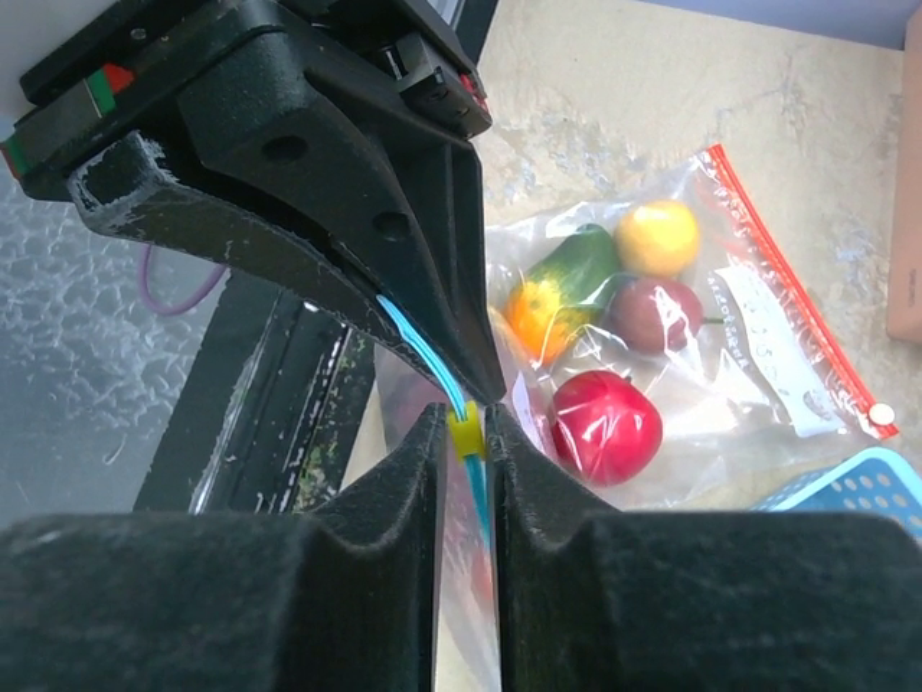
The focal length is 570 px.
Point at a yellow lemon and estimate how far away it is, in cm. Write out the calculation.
Location: (657, 234)
Edges: (620, 250), (697, 231)
Span in pixels = √((697 − 620)² + (250 − 231)²) = 79 px
Real span ≈ 6.0 cm
Distance = focal length × real span / span in pixels = 570 × 6.0 / 79 = 43.3 cm
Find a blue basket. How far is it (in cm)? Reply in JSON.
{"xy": [875, 482], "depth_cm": 35.9}
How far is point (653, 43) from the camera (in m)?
0.53
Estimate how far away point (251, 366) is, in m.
0.45
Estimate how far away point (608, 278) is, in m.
0.41
